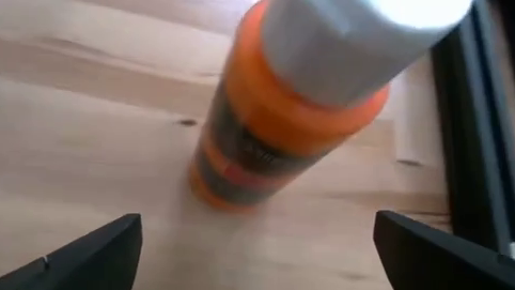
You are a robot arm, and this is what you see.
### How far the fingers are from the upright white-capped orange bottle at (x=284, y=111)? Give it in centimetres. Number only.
5.1

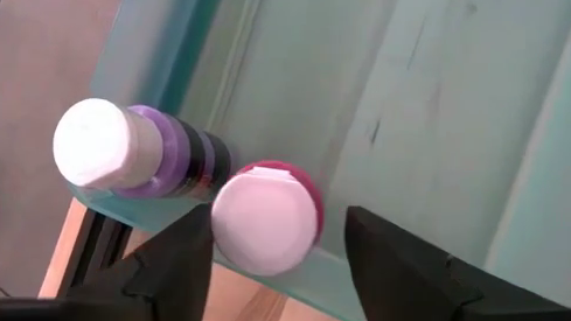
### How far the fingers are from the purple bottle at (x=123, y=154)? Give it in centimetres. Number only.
5.0

